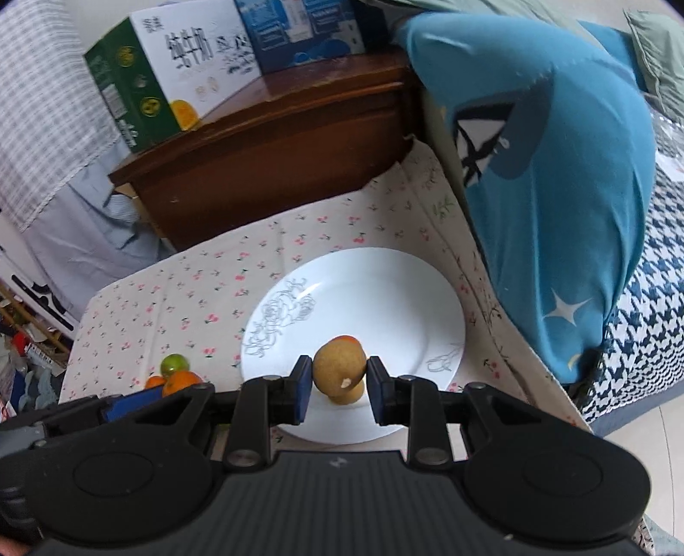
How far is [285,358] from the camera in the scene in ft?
0.950

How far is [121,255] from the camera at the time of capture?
62.7 centimetres

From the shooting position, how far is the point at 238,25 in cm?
46.2

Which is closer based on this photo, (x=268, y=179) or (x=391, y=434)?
(x=391, y=434)

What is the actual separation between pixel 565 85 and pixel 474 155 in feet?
0.335

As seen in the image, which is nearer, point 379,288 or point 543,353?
point 543,353

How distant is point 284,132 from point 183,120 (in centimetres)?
14.6

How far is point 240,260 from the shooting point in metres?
0.411

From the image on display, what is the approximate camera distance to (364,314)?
0.302 metres

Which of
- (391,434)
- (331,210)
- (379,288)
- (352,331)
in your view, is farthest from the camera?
(331,210)

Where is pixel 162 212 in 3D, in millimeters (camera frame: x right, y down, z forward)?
(-309, -116, 482)

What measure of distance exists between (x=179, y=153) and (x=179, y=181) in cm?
6.0

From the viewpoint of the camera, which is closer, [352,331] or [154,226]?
[352,331]

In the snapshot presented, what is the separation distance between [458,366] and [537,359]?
8.4 centimetres

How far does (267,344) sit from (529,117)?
0.278 metres

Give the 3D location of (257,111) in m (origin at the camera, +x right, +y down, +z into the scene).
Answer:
(-0.104, -0.208, 0.351)

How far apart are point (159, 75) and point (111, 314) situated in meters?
0.372

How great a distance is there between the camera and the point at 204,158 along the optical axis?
16.10 inches

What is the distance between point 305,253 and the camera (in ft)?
1.268

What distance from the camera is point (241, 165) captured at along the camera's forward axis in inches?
16.61

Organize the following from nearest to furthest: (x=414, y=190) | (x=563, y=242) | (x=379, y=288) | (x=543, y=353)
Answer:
1. (x=563, y=242)
2. (x=543, y=353)
3. (x=379, y=288)
4. (x=414, y=190)

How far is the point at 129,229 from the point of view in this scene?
2.110 feet

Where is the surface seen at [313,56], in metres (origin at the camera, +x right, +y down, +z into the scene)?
(-0.052, -0.411, 0.488)
